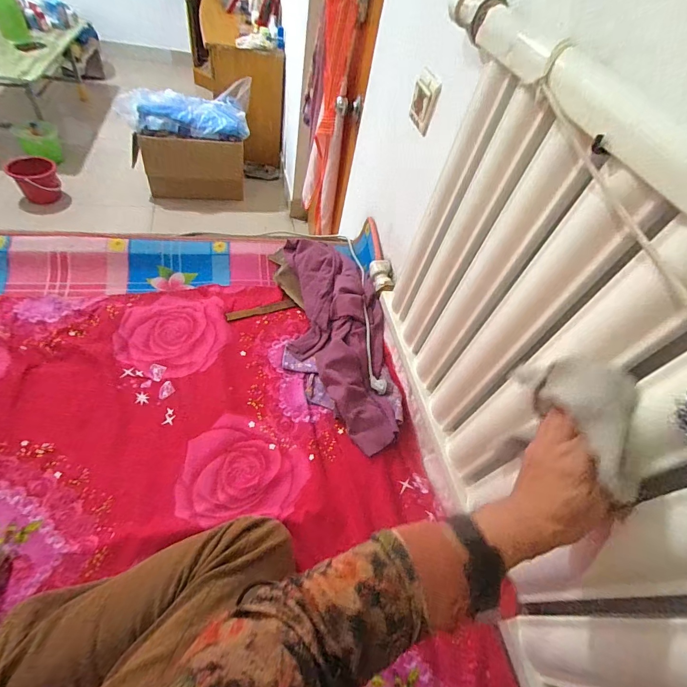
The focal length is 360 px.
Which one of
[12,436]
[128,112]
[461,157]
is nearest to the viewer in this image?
[461,157]

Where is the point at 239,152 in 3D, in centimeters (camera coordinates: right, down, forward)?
(-66.4, -122.3, 230.6)

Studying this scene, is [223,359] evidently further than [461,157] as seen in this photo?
Yes

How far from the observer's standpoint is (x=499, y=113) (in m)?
0.457

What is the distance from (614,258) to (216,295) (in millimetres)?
840

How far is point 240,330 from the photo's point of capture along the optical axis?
867 millimetres

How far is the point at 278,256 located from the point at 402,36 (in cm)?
57.6

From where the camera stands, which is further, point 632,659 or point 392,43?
point 392,43

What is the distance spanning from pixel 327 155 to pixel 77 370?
107.6 cm

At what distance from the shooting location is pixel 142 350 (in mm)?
803

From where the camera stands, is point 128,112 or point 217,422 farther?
point 128,112

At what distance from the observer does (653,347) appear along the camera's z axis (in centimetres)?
30.5

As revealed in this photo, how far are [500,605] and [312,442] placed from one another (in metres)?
0.448

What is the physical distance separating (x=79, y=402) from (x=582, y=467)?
0.821m

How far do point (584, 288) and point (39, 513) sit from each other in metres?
0.839

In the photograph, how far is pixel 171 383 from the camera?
76.3 centimetres

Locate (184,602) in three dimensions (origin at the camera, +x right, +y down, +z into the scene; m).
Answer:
(-0.197, 0.320, 0.449)

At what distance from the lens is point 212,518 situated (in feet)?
2.009

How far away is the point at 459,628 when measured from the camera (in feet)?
1.879

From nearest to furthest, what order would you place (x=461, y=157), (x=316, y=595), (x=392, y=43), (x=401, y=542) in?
1. (x=316, y=595)
2. (x=401, y=542)
3. (x=461, y=157)
4. (x=392, y=43)

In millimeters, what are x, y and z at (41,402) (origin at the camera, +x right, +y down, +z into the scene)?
(-575, 113, 690)

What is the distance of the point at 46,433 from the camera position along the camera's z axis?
658 mm

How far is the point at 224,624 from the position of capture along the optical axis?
259 mm
